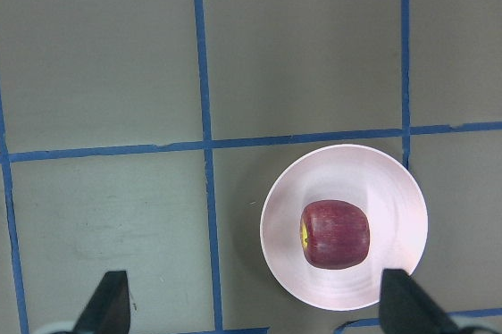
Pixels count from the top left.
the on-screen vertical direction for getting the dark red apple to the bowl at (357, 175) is up
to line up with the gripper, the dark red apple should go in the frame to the left.
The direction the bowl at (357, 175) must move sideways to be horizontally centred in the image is left.
